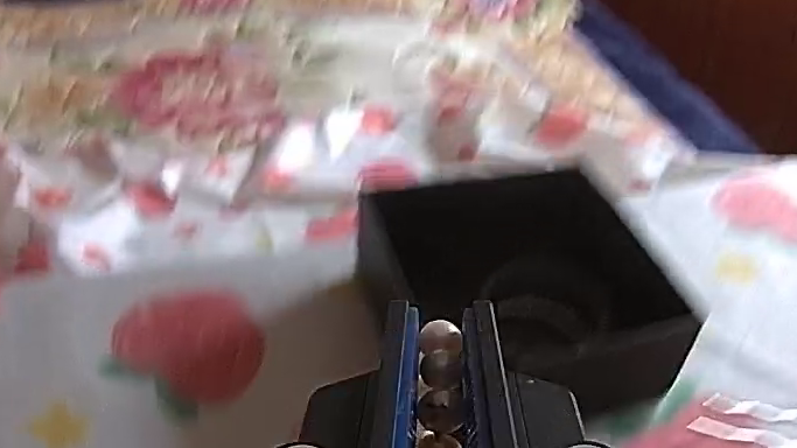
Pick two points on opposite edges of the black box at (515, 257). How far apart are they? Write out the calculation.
Physical size ≈ 16.6 cm
Opposite edges: (388, 190), (689, 350)
Size in pixels = √((689 - 388)² + (350 - 190)²) = 341 px
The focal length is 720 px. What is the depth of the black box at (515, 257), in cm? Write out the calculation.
Distance = focal length · physical size / size in pixels = 720 · 16.6 / 341 = 35.0 cm
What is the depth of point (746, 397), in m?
0.329
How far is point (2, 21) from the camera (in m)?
1.161
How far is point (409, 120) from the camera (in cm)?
105.7
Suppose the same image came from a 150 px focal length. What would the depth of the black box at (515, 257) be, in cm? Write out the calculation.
Distance = focal length · physical size / size in pixels = 150 · 16.6 / 341 = 7.3 cm
